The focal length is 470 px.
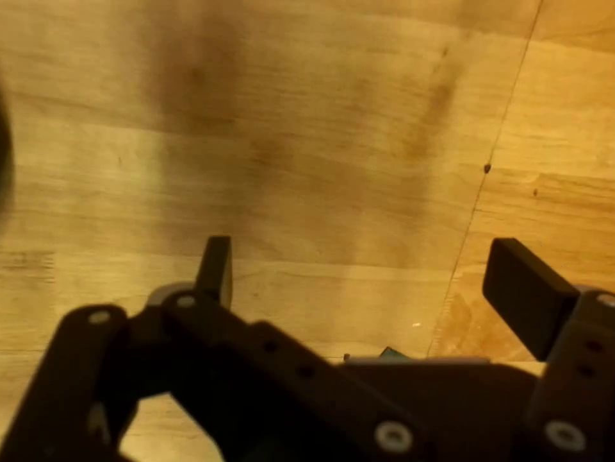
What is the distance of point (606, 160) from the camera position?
328 millimetres

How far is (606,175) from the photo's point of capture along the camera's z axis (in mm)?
332

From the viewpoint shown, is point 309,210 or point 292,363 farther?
point 309,210

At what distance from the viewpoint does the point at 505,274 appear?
0.15m

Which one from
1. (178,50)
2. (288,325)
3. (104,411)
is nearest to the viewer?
(104,411)

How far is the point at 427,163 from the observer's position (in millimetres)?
301

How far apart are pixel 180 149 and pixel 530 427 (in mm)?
234

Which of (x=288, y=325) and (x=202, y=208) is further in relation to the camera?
(x=288, y=325)

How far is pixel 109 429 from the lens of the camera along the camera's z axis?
88 mm

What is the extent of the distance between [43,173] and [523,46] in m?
0.29

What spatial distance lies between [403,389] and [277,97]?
21.1 centimetres

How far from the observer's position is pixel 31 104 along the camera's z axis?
242mm

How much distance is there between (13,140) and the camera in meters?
0.25

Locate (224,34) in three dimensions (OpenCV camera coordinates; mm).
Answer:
(-45, -106, 251)

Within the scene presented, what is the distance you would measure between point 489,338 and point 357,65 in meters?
0.22

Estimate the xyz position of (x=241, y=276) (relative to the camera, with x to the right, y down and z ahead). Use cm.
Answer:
(-4.3, 2.9, 30.2)

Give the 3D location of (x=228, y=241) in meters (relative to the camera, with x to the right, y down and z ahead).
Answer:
(-0.026, 0.003, 0.152)

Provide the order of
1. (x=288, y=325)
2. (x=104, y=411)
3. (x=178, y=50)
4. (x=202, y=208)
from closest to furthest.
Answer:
(x=104, y=411)
(x=178, y=50)
(x=202, y=208)
(x=288, y=325)

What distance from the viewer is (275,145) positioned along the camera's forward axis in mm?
277

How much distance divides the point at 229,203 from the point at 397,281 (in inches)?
4.98

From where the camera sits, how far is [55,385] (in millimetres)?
83

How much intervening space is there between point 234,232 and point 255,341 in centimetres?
20.4

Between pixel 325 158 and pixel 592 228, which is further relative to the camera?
pixel 592 228
